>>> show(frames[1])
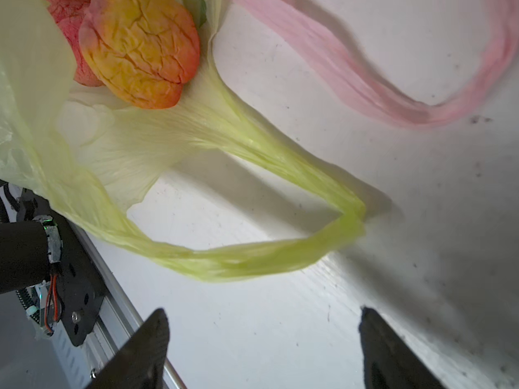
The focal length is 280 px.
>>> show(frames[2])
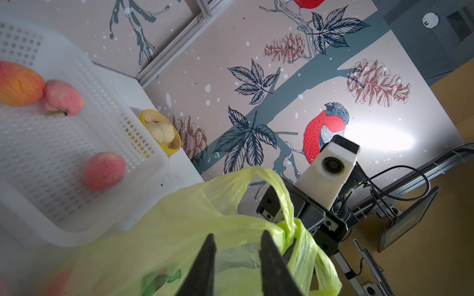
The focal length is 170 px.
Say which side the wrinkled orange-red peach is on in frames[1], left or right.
Left.
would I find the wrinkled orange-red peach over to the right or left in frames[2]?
Left.
